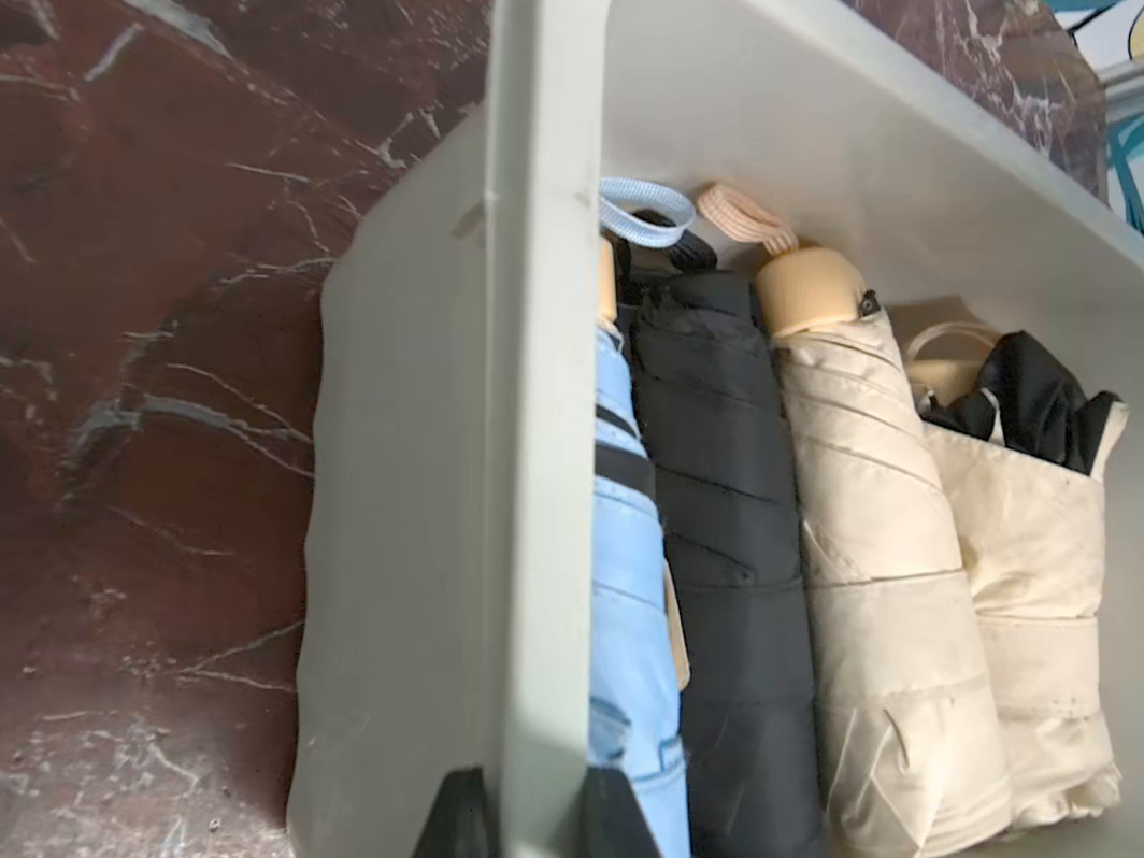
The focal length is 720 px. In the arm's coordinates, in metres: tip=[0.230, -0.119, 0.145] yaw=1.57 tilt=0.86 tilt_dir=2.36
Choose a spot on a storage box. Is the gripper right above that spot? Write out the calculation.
Storage box: at (541, 415)
Where the gripper would land: (531, 797)
Error right in the image ≈ -0.003 m
Error up in the image ≈ 0.047 m
Image right, in the arm's axes = (cos(yaw), sin(yaw)) = (cos(1.57), sin(1.57)) = (0.001, 1.000)
Image up, in the arm's axes = (-sin(yaw), cos(yaw)) = (-1.000, 0.001)
Move = error right × image right + error up × image up = -0.003 × (0.001, 1.000) + 0.047 × (-1.000, 0.001) = (-0.047, -0.003) m
New position = tip + move = (0.230, -0.119) + (-0.047, -0.003) = (0.183, -0.122) m
Length of the move = √((-0.047)² + (-0.003)²) = 0.047 m
Lined up (within 0.02 m)? 0.047 ≥ 0.02, so no
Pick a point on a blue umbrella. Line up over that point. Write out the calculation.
Blue umbrella: at (630, 584)
Where the gripper would land: (531, 797)
Error right in the image ≈ 0.029 m
Error up in the image ≈ 0.022 m
Image right, in the arm's axes = (cos(yaw), sin(yaw)) = (cos(1.57), sin(1.57)) = (0.001, 1.000)
Image up, in the arm's axes = (-sin(yaw), cos(yaw)) = (-1.000, 0.001)
Move = error right × image right + error up × image up = 0.029 × (0.001, 1.000) + 0.022 × (-1.000, 0.001) = (-0.022, 0.029) m
New position = tip + move = (0.230, -0.119) + (-0.022, 0.029) = (0.208, -0.090) m
Length of the move = √((-0.022)² + 0.029²) = 0.036 m
Lined up already (within 0.02 m)? 0.036 ≥ 0.02, so no
